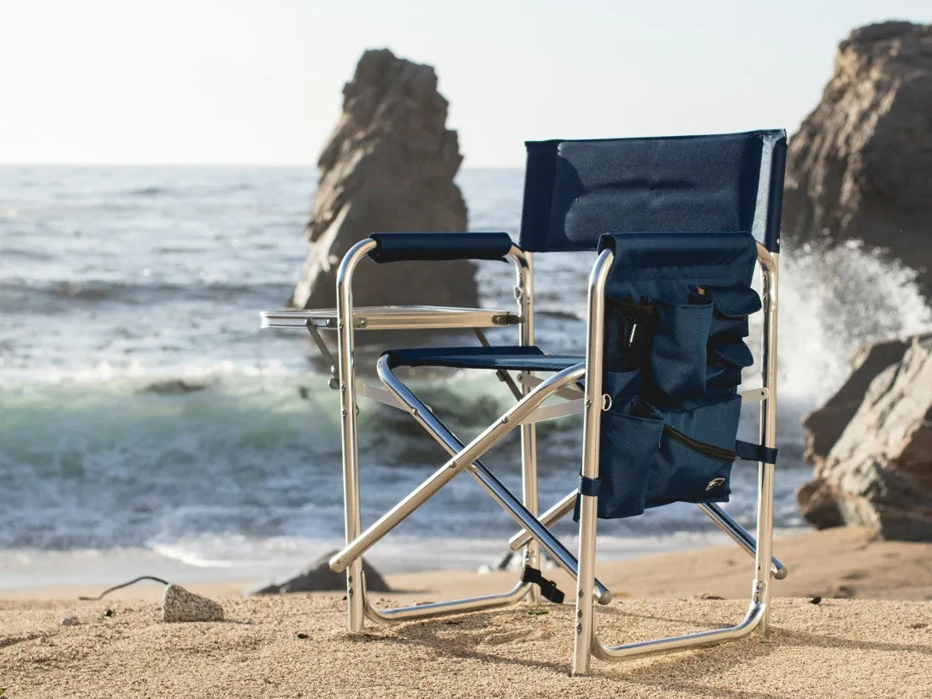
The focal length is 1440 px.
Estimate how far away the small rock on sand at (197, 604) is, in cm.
373.4
